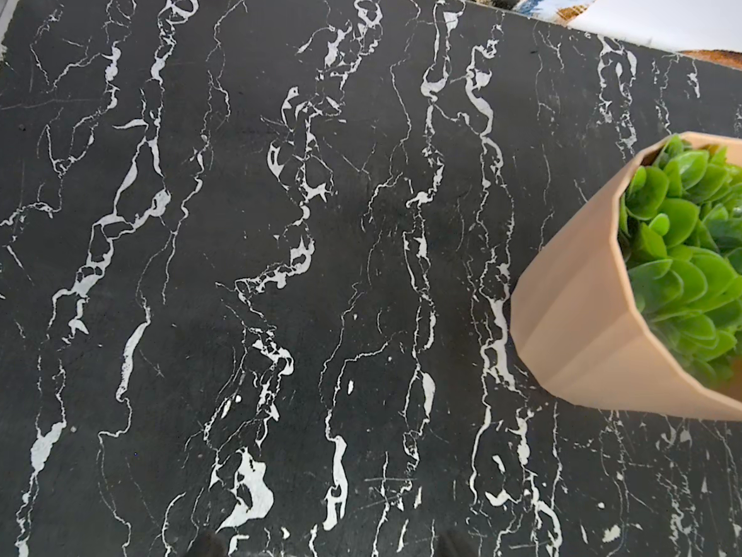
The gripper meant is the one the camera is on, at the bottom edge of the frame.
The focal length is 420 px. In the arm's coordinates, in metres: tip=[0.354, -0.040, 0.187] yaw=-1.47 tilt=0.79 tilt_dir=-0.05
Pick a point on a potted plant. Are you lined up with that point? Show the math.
Potted plant: at (621, 328)
Where the gripper would land, going straight down: (291, 494)
Gap right in the image: about 0.139 m
Gap up in the image: about 0.071 m
Image right, in the arm's axes = (cos(yaw), sin(yaw)) = (cos(-1.47), sin(-1.47)) = (0.101, -0.995)
Image up, in the arm's axes = (-sin(yaw), cos(yaw)) = (0.995, 0.101)
Move = gap right * image right + gap up * image up = 0.139 * (0.101, -0.995) + 0.071 * (0.995, 0.101) = (0.085, -0.131) m
Goal = tip + move = (0.354, -0.040) + (0.085, -0.131) = (0.439, -0.171) m
Length of the move = sqrt(0.085^2 + (-0.131)^2) = 0.156 m
Lined up (within 0.02 m)? 0.156 >= 0.02, so no
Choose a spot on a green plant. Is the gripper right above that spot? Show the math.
Green plant: at (697, 244)
Where the gripper would land, going straight down: (291, 494)
Gap right in the image: about 0.172 m
Gap up in the image: about 0.105 m
Image right, in the arm's axes = (cos(yaw), sin(yaw)) = (cos(-1.47), sin(-1.47)) = (0.101, -0.995)
Image up, in the arm's axes = (-sin(yaw), cos(yaw)) = (0.995, 0.101)
Move = gap right * image right + gap up * image up = 0.172 * (0.101, -0.995) + 0.105 * (0.995, 0.101) = (0.122, -0.161) m
Goal = tip + move = (0.354, -0.040) + (0.122, -0.161) = (0.476, -0.201) m
Length of the move = sqrt(0.122^2 + (-0.161)^2) = 0.202 m
Lined up (within 0.02 m)? 0.202 >= 0.02, so no
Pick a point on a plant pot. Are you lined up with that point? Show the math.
Plant pot: at (588, 347)
Where the gripper would land, going straight down: (291, 494)
Gap right in the image: about 0.145 m
Gap up in the image: about 0.070 m
Image right, in the arm's axes = (cos(yaw), sin(yaw)) = (cos(-1.47), sin(-1.47)) = (0.101, -0.995)
Image up, in the arm's axes = (-sin(yaw), cos(yaw)) = (0.995, 0.101)
Move = gap right * image right + gap up * image up = 0.145 * (0.101, -0.995) + 0.070 * (0.995, 0.101) = (0.084, -0.137) m
Goal = tip + move = (0.354, -0.040) + (0.084, -0.137) = (0.438, -0.177) m
Length of the move = sqrt(0.084^2 + (-0.137)^2) = 0.161 m
Lined up (within 0.02 m)? 0.161 >= 0.02, so no
